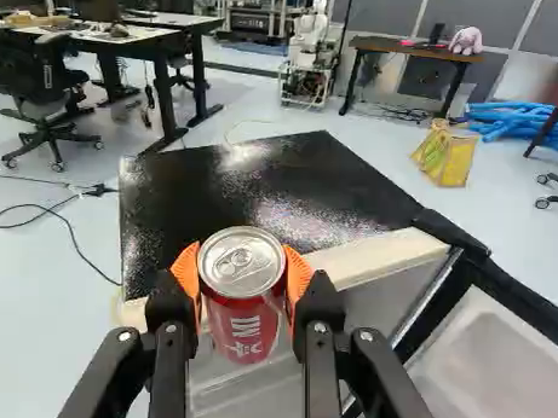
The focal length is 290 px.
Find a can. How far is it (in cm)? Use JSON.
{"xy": [241, 260], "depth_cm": 18.7}
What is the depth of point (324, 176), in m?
0.53
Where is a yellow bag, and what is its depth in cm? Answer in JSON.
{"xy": [443, 156], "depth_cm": 194.4}
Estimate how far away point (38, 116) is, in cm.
195.9
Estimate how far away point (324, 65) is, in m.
2.84
